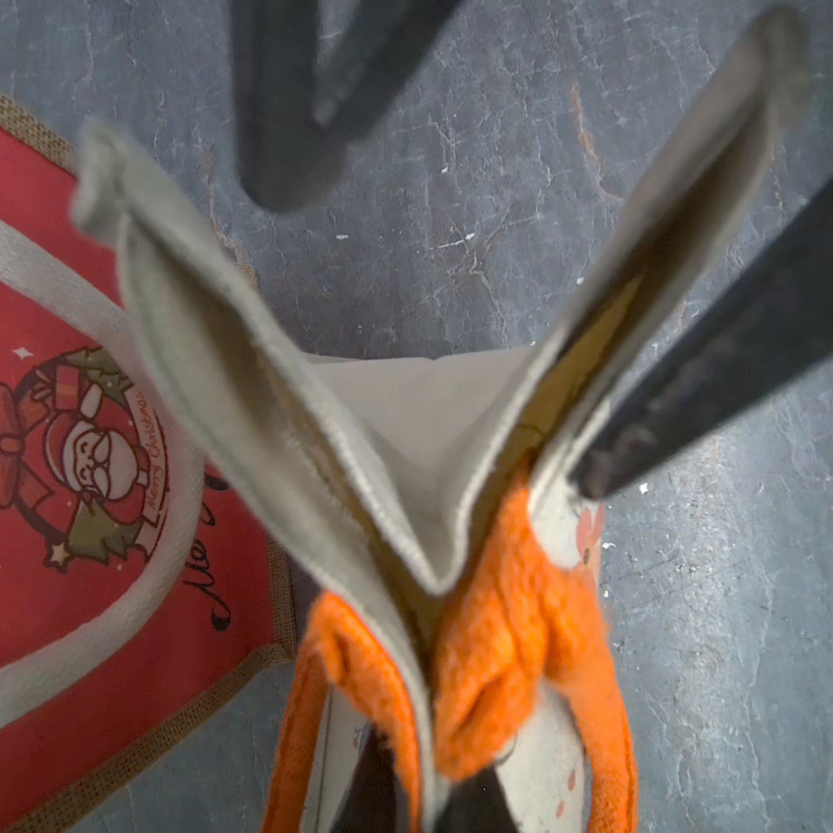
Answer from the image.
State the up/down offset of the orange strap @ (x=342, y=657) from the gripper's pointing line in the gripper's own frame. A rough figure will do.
3 centimeters up in the wrist view.
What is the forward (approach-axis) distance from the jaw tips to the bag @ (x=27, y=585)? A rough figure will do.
Looks like 7 centimeters.
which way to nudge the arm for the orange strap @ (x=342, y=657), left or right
The orange strap @ (x=342, y=657)? left.
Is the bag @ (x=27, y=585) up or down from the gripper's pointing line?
The gripper should go down.
